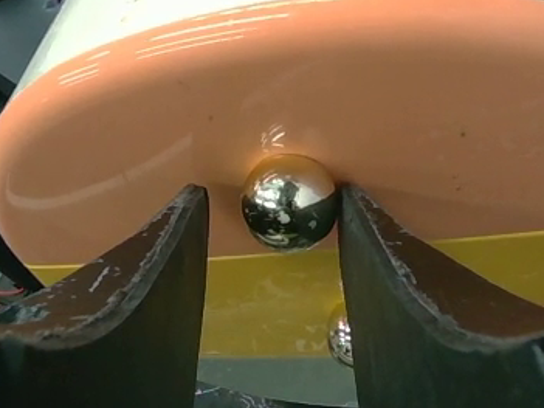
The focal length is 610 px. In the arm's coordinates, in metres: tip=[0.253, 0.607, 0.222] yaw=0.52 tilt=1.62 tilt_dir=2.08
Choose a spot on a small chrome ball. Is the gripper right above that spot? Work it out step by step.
Small chrome ball: pixel (290, 199)
Spot straight below the gripper: (270, 199)
Error right in the picture ≈ 0.009 m
Error up in the picture ≈ -0.011 m
Picture right, in the arm's axes = (cos(yaw), sin(yaw)) = (cos(0.52), sin(0.52)) = (0.868, 0.497)
Picture up, in the arm's axes = (-sin(yaw), cos(yaw)) = (-0.497, 0.868)
Move = error right × picture right + error up × picture up = 0.009 × (0.868, 0.497) + (-0.011) × (-0.497, 0.868) = (0.013, -0.005) m
New position = tip + move = (0.253, 0.607) + (0.013, -0.005) = (0.266, 0.602) m
Distance to move = √(0.013² + (-0.005)²) = 0.014 m
Lined up (within 0.02 m)? 0.014 < 0.02, so yes
